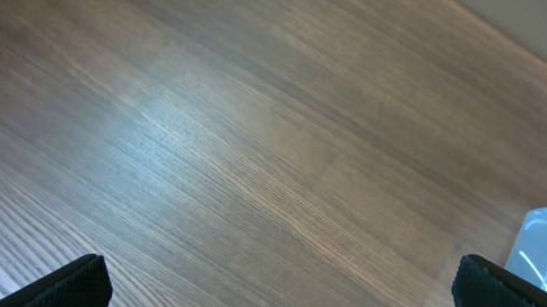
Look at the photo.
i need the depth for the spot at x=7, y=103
390 mm

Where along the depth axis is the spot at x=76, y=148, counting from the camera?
386 mm

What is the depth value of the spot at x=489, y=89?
455 mm

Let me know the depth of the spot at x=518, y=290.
71 mm

